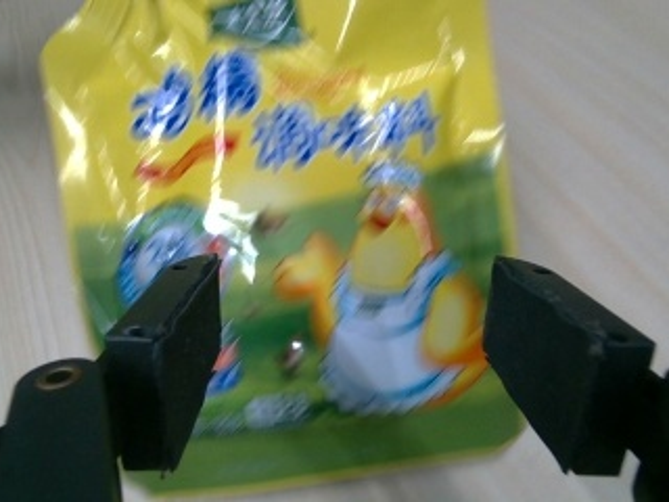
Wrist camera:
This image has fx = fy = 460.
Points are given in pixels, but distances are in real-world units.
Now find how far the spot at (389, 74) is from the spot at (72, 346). 16.7 cm.
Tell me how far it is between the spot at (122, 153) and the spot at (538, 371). 13.3 cm.
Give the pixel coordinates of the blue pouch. I can't answer that: there isn't a blue pouch in the photo.
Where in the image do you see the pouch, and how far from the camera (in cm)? (306, 210), 14.5 cm
